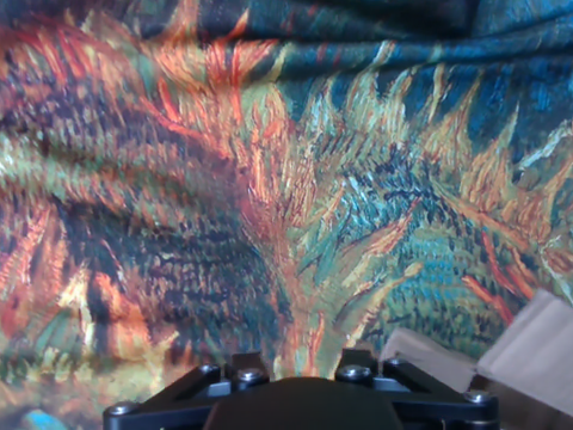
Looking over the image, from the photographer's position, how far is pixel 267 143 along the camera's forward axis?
414mm

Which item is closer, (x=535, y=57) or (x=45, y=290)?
(x=45, y=290)

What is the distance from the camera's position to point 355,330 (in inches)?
16.32

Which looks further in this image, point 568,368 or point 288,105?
point 288,105

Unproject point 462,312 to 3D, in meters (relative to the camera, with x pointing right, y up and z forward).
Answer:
(0.140, -0.077, 0.423)

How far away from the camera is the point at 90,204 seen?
0.393 metres

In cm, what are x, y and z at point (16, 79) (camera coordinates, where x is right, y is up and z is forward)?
(-19.3, 9.7, 39.6)

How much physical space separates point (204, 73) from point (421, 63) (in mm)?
163

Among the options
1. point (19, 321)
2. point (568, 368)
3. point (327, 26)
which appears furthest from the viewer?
point (327, 26)

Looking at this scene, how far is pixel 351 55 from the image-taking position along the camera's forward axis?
1.280ft

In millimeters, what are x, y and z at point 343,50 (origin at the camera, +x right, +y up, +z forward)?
(41, 119, 389)

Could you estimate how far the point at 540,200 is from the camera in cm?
43.2

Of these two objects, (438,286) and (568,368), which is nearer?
(568,368)

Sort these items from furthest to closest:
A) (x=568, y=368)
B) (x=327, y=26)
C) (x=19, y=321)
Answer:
(x=327, y=26), (x=19, y=321), (x=568, y=368)

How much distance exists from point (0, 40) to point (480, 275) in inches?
15.26

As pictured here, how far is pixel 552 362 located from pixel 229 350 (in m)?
0.219

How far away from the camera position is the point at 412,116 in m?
0.425

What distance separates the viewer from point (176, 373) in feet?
1.320

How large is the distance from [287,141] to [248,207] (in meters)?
0.059

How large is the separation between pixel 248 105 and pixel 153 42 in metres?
0.082

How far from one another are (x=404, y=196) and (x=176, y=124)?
18.4cm

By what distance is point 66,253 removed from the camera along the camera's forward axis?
39.7cm

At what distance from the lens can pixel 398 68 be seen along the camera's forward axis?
1.366ft
